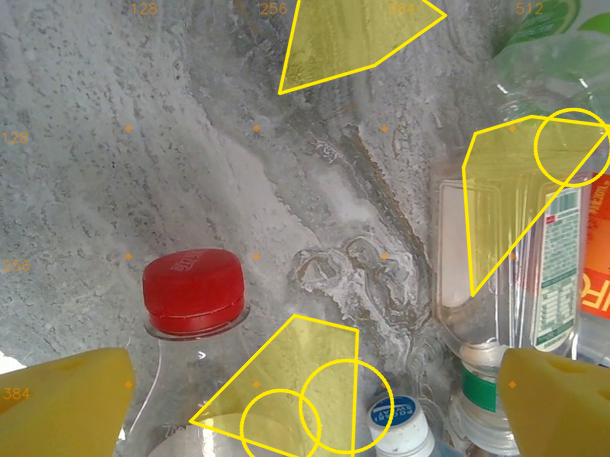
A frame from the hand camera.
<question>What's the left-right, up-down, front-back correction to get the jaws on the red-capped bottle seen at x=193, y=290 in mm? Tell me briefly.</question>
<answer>About 34 mm to the left, 11 mm up and 18 mm forward.</answer>
